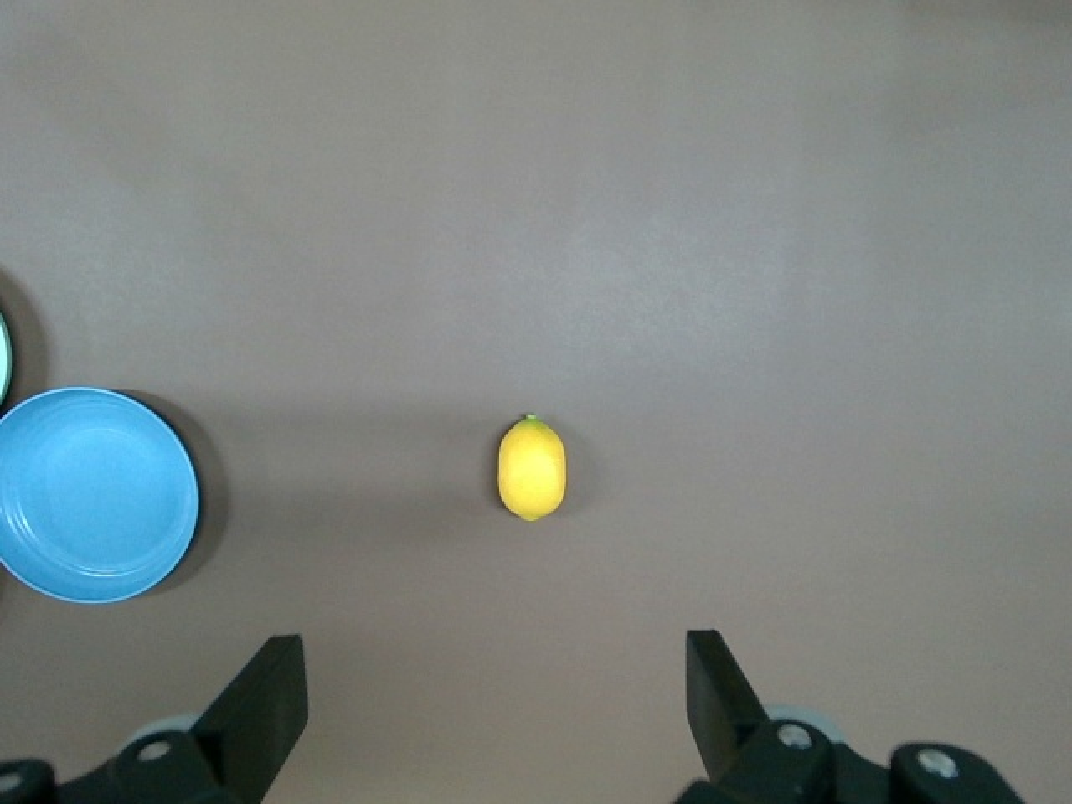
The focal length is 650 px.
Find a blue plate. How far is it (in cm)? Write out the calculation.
Position in the image: (97, 481)
Endpoints: (98, 389), (98, 602)
Size in the image = 602 − 389 = 213 px
Actual size ≈ 19.5 cm
Distance = focal length × actual size / size in the image = 650 × 19.5 / 213 = 59.5 cm
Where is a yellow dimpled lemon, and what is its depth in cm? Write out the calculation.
Position in the image: (530, 451)
Endpoints: (531, 414), (531, 520)
Size in the image = 520 − 414 = 106 px
Actual size ≈ 9.2 cm
Distance = focal length × actual size / size in the image = 650 × 9.2 / 106 = 56.4 cm
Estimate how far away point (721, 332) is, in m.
0.597
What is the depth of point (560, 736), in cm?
63.2
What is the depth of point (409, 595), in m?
0.616
